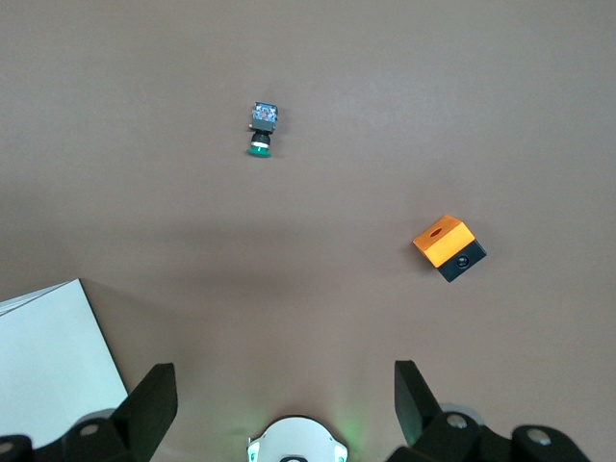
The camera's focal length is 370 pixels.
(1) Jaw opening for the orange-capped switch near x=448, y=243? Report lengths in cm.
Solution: 7.2 centimetres.
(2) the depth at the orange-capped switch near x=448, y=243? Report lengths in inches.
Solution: 21.8 inches.
